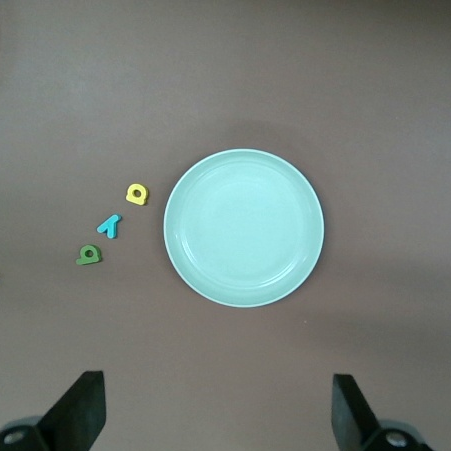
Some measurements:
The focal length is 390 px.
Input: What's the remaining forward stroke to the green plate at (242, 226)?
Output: 0.341 m
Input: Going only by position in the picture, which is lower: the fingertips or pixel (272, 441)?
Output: pixel (272, 441)
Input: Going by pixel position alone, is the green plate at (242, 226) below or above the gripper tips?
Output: above
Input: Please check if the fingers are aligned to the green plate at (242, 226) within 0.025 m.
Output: nope
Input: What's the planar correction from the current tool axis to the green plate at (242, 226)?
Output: 0.007 m to the right, then 0.040 m up
